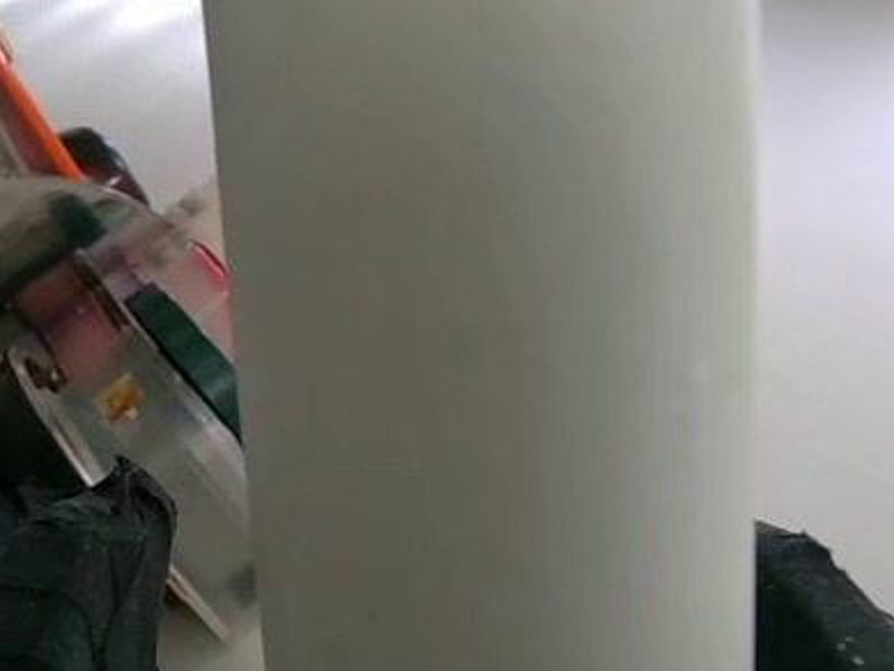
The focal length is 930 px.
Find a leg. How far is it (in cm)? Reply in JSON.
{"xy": [490, 405], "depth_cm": 6.2}
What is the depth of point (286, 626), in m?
0.073
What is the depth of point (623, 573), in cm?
6.3
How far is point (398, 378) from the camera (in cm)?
6.3
